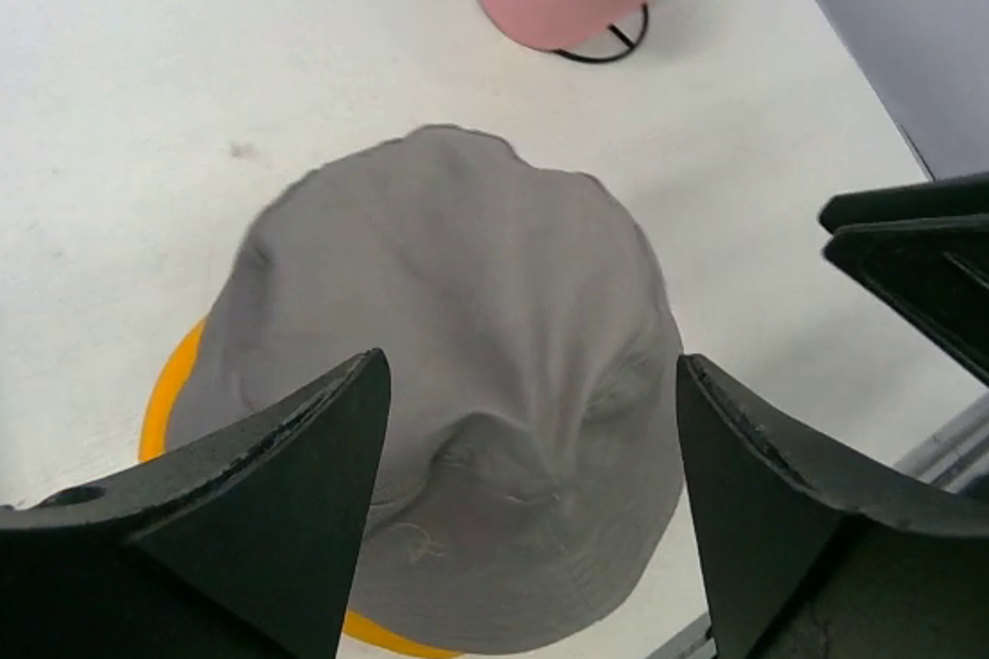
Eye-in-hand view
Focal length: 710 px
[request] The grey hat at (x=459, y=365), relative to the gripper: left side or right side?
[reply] left
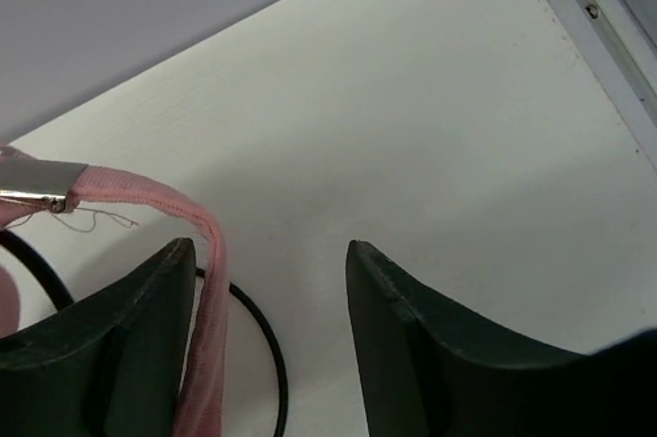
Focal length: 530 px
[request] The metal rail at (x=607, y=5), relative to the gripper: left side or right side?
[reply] right
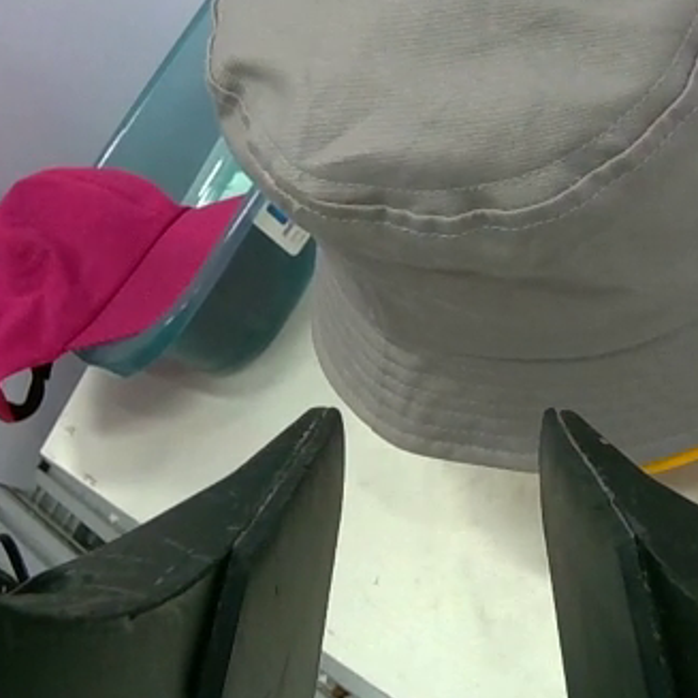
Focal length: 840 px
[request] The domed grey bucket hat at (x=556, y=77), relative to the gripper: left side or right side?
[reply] right
